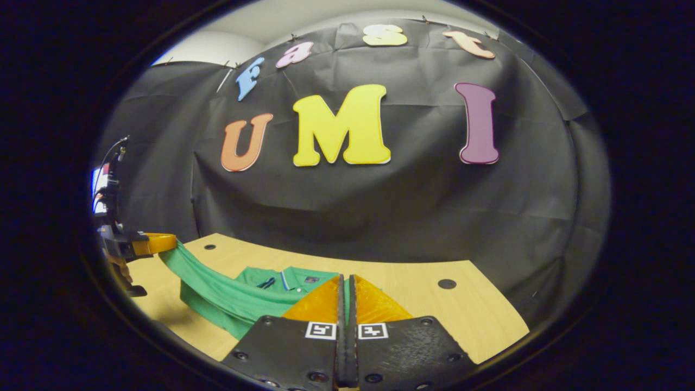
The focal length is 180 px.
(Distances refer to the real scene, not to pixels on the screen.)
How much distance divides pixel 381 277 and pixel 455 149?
0.48 meters

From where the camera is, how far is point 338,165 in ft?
1.80

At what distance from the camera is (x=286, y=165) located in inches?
24.00

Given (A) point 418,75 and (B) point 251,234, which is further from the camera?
(B) point 251,234

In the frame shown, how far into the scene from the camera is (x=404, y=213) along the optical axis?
1.713 feet

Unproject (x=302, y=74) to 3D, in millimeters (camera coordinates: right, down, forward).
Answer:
(-209, -638, 557)

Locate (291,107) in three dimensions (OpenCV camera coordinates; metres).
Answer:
(-0.240, -0.434, 0.594)

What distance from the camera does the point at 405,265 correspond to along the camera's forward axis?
0.51m

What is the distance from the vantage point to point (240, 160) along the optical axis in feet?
2.14

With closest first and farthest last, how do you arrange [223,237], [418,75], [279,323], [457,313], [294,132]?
[279,323]
[457,313]
[418,75]
[294,132]
[223,237]

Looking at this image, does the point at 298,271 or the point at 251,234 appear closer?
the point at 298,271

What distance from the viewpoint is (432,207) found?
0.49m

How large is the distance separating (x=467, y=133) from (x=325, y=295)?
545 mm

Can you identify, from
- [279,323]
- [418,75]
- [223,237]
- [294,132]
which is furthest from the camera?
[223,237]

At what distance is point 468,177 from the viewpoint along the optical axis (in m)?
0.43

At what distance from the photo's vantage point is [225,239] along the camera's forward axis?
0.66 metres

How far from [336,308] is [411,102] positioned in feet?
1.91

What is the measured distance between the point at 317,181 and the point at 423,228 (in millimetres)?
394

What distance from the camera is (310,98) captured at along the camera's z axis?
1.825 ft

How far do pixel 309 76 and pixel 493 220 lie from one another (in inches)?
37.21

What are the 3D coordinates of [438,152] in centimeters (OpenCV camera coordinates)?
(25.8, -15.6, 43.7)

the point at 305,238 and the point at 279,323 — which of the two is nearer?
the point at 279,323

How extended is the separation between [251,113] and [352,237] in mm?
806
